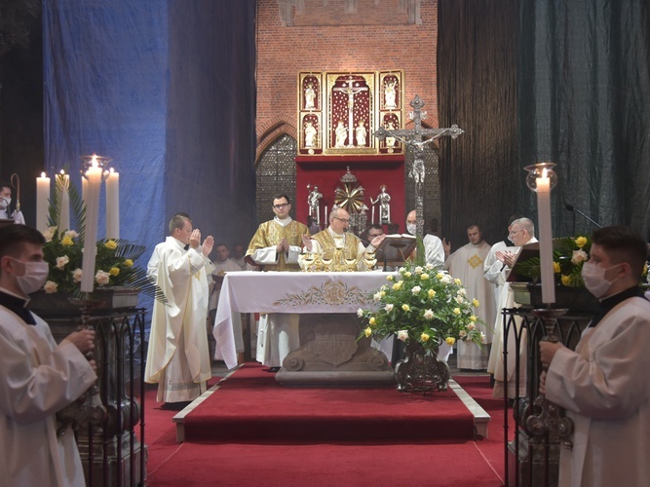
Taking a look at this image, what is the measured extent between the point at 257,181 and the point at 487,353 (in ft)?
30.6

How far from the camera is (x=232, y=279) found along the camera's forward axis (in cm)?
700

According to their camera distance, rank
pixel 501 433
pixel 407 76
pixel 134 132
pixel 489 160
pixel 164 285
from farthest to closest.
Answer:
1. pixel 407 76
2. pixel 489 160
3. pixel 134 132
4. pixel 164 285
5. pixel 501 433

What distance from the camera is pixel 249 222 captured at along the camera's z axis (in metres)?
14.2

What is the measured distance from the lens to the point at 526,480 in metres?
3.92

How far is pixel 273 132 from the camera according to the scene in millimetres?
17618

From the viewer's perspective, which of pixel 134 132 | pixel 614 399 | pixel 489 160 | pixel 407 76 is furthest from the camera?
pixel 407 76

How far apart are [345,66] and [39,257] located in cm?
1524

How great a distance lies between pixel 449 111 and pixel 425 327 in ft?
20.6

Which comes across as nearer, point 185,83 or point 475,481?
point 475,481

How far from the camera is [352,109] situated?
52.6 feet

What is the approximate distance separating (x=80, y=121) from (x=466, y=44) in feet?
19.5

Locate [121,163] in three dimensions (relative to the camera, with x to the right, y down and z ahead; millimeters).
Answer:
(-2212, -874, 8072)

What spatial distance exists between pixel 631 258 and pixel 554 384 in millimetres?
536

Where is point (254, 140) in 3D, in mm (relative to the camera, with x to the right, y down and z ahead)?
(-1440, -2111, 15208)

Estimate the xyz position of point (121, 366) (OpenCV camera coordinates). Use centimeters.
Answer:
(-106, 64, 387)

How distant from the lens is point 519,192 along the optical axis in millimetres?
8454

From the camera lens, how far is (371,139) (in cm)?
1614

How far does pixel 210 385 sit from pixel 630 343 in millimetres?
6232

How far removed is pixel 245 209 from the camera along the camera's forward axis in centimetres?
1368

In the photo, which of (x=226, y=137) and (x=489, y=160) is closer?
(x=489, y=160)

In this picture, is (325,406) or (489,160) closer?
(325,406)

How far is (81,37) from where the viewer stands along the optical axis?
815 centimetres
